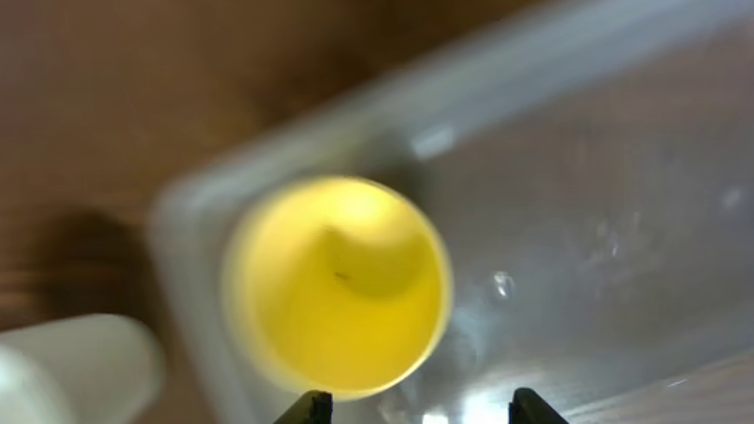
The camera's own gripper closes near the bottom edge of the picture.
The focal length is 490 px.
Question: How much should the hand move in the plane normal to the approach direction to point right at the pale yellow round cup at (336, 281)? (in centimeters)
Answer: Shift 3.6 centimeters to the left and 5.2 centimeters down.

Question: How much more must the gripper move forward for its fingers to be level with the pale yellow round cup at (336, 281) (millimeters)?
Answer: That'd be 139 millimeters.

